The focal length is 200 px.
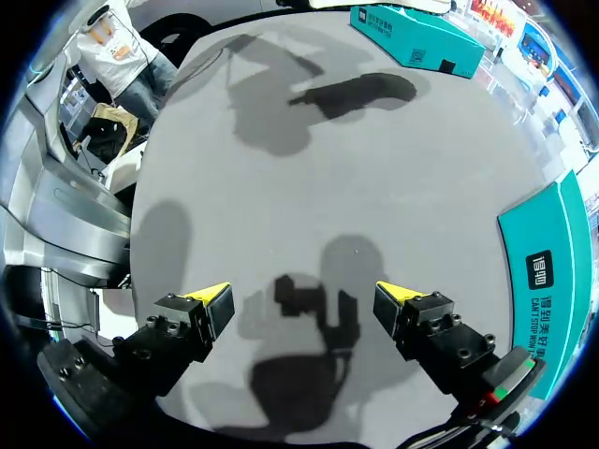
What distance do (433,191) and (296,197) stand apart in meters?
0.193

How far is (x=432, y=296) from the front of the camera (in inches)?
2.71

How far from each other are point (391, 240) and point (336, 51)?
0.464m

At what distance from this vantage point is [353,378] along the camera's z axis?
0.555 feet

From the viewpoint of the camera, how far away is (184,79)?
390 millimetres

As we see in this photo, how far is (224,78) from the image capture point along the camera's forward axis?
359mm

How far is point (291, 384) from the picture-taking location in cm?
17.1

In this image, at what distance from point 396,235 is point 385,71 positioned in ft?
1.210

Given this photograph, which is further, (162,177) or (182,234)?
(162,177)

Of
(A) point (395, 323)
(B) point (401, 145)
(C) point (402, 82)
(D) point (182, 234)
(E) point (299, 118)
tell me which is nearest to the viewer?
(A) point (395, 323)

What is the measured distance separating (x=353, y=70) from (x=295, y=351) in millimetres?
500

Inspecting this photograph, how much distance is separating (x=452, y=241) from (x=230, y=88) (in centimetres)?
48.6

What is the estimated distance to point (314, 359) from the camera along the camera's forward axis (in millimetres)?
182

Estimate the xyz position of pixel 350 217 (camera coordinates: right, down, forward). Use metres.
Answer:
(0.056, 0.003, 0.233)

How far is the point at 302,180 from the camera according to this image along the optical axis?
0.254 m

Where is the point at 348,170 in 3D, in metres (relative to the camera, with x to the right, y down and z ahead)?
(0.059, -0.059, 0.254)

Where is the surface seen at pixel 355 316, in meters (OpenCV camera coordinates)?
(0.057, 0.113, 0.196)

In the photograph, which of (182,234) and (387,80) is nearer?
(182,234)

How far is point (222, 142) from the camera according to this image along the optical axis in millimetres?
287

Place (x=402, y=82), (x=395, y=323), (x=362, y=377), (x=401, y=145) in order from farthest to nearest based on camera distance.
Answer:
(x=402, y=82), (x=401, y=145), (x=362, y=377), (x=395, y=323)

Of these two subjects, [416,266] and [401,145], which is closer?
[416,266]

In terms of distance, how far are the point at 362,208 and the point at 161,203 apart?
0.994 ft

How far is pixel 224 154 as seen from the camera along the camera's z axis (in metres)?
0.278
